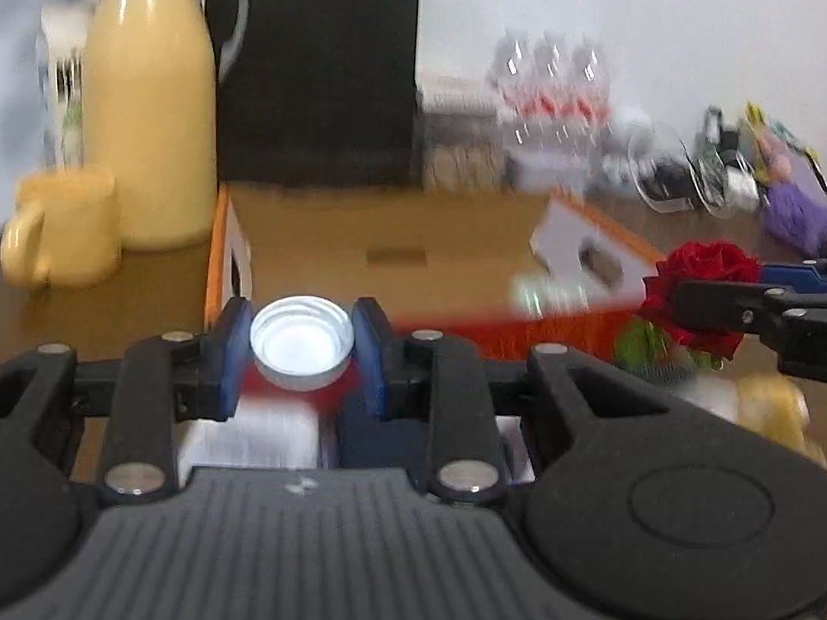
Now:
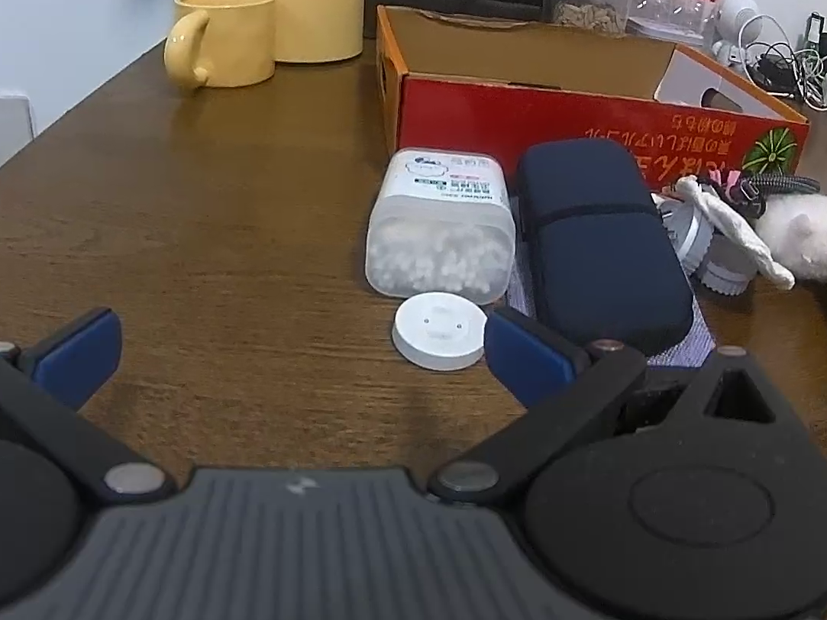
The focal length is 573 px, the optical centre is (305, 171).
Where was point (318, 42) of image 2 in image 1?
[167, 216]
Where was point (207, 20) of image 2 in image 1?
[42, 217]
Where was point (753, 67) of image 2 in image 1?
[648, 178]
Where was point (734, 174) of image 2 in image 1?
hidden
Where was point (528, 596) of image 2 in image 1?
on the gripper
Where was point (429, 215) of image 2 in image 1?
hidden
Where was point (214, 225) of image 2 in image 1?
hidden
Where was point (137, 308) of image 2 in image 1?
out of view
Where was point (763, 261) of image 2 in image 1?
hidden
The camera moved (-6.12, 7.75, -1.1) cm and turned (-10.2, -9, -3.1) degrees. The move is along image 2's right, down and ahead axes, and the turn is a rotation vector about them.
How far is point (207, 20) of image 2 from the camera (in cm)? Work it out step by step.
In image 1: (42, 217)
Lens distortion: too large to triangulate
Depth ≈ 48.2 cm
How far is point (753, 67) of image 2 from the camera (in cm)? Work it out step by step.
In image 1: (648, 178)
Lens distortion: too large to triangulate
Depth ≈ 70.0 cm
